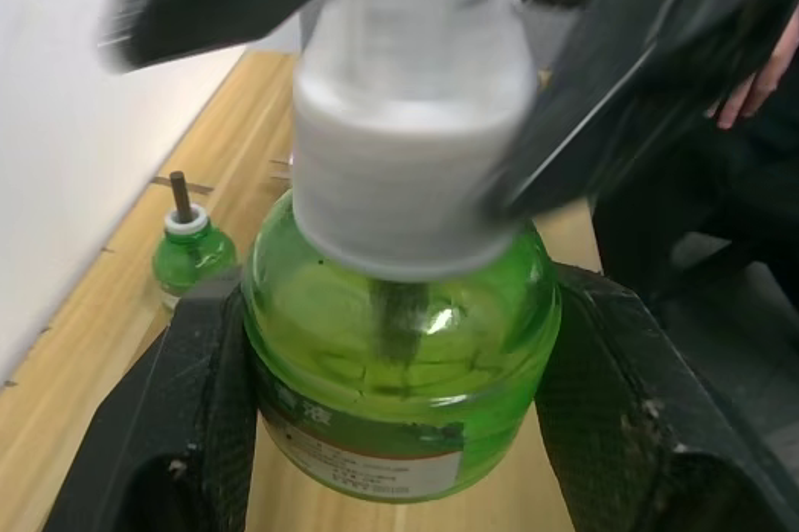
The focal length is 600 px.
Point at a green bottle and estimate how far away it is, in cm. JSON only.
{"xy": [403, 368], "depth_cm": 6.5}
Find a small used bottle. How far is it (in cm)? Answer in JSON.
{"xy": [188, 256], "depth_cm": 30.4}
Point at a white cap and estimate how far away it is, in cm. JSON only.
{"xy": [409, 95], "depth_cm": 5.4}
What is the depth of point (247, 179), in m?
0.410
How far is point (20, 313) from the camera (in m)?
0.301
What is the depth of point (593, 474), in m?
0.068
